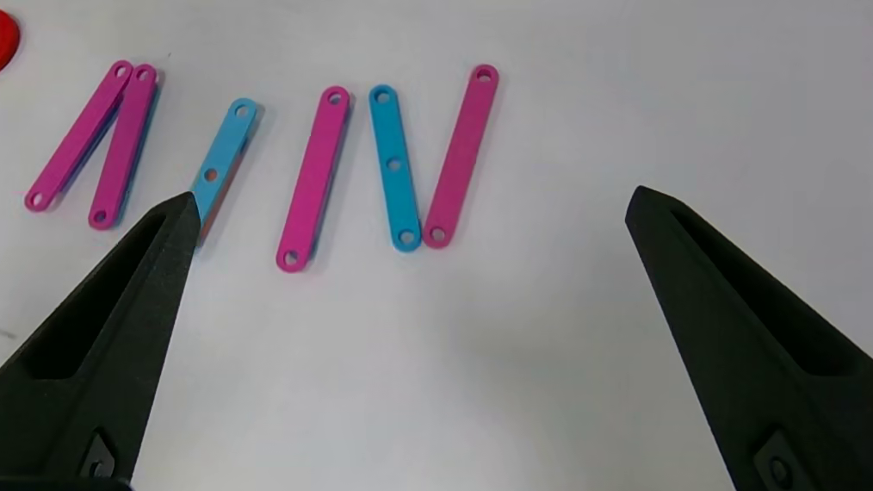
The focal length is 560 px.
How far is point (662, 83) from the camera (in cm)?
34.4
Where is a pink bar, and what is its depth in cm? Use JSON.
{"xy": [321, 151], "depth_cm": 36.0}
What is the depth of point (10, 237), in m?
0.402
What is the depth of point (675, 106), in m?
0.338
